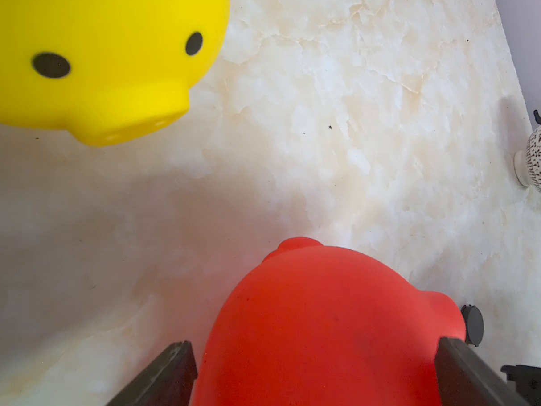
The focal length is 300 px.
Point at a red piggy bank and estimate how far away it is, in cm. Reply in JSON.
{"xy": [317, 384], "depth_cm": 8.1}
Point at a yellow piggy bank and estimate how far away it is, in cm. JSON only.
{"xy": [50, 31], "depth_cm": 6.7}
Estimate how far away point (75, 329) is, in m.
0.12
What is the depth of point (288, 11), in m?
0.22
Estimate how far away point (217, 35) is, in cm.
10.0
